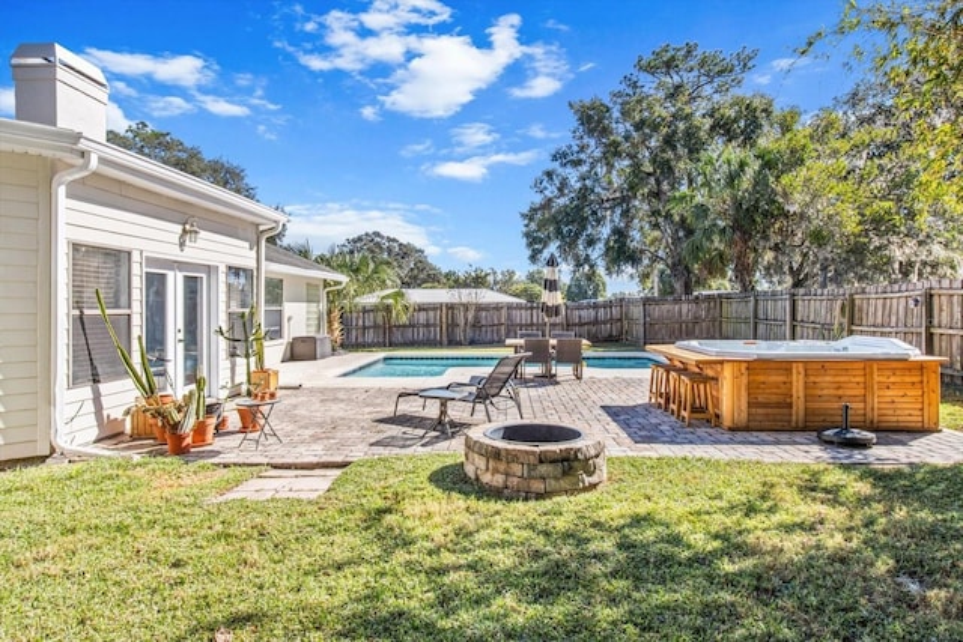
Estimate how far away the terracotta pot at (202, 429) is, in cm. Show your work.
Endpoints: (206, 415), (201, 446)
Physical size ≈ 32.9 cm
Size in pixels = √((206 − 201)² + (446 − 415)²) = 31 px
Focal length ≈ 550 px
Depth = focal length × physical size ÷ size in pixels = 550 × 32.9 ÷ 31 = 583.7 cm
